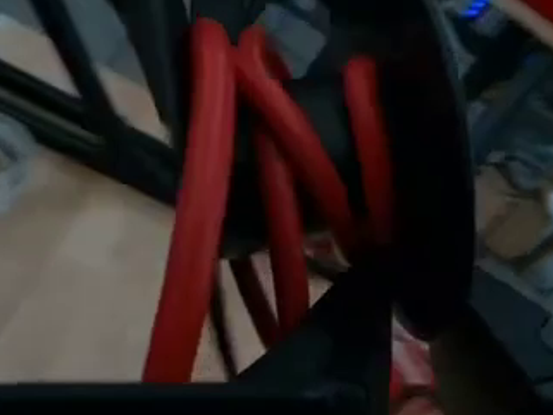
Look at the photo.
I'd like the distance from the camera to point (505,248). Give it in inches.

About 100.7 inches from the camera.

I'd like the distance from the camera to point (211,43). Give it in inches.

About 4.0 inches from the camera.

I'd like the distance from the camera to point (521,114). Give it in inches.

About 91.9 inches from the camera.

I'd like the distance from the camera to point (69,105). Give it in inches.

About 24.7 inches from the camera.

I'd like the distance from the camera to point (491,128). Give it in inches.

About 94.1 inches from the camera.

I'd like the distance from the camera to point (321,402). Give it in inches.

About 1.4 inches from the camera.

